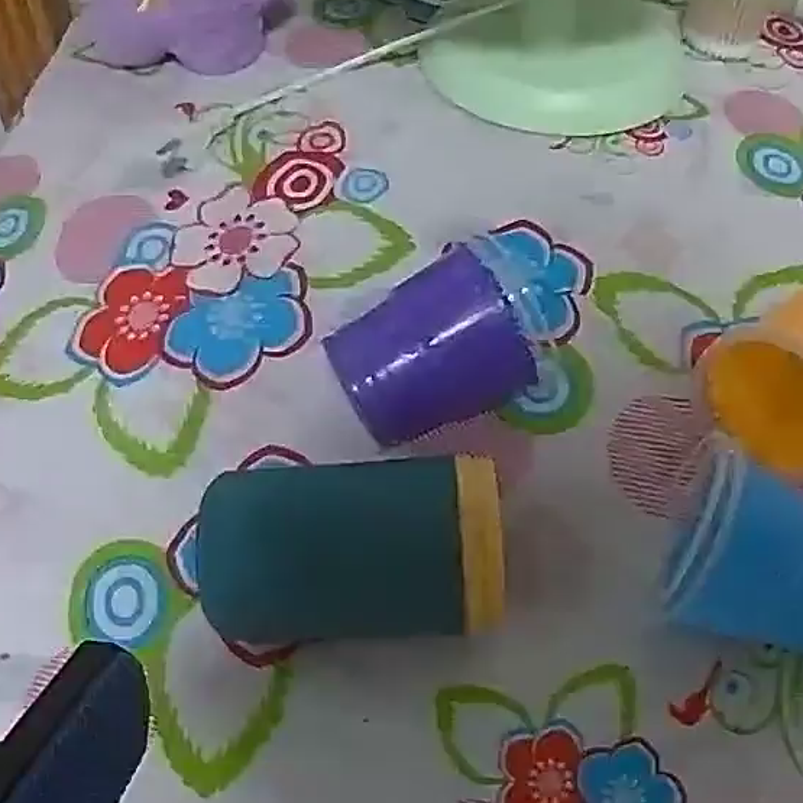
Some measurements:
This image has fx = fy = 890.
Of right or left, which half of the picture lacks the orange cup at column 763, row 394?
Left.
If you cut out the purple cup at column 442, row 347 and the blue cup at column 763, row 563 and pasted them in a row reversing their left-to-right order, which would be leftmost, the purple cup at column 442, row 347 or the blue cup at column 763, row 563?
The blue cup.
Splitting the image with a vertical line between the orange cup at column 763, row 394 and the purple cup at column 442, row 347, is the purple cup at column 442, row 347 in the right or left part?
Left.
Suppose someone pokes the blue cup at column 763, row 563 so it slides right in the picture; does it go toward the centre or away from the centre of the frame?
Away from the centre.
